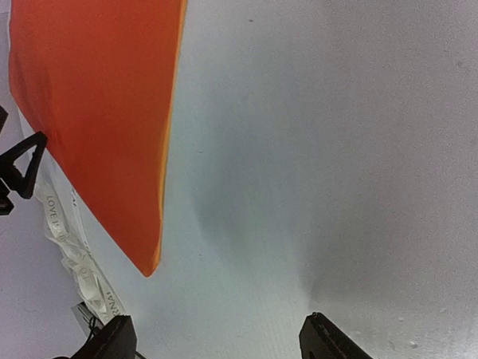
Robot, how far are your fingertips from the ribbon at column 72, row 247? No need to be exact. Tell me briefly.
Estimated at 32 centimetres.
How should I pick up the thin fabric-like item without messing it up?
Pinch it gently by an edge or corner and lift slowly so it doesn't bunch up or snag.
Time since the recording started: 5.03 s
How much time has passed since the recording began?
5.03 seconds
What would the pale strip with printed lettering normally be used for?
It looks like a ribbon, which is normally used for tying or decorating things such as gifts.
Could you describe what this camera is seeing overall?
The view shows a pale, smooth surface with a bright orange-red piece of material reaching in from the upper left. A whitish strip with printed letters and a black object sit along the left side. Two dark gripper tips show at the bottom edge.
